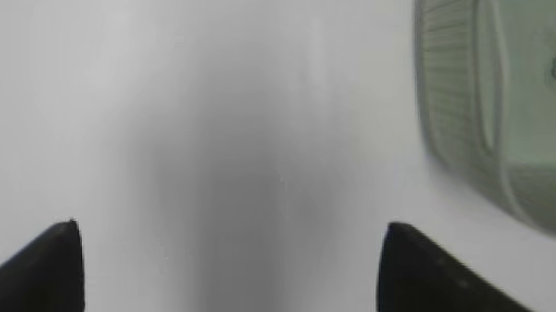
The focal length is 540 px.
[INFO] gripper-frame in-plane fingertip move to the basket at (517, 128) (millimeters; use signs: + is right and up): (158, -35)
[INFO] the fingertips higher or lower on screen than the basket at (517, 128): lower
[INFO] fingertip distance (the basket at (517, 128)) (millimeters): 239
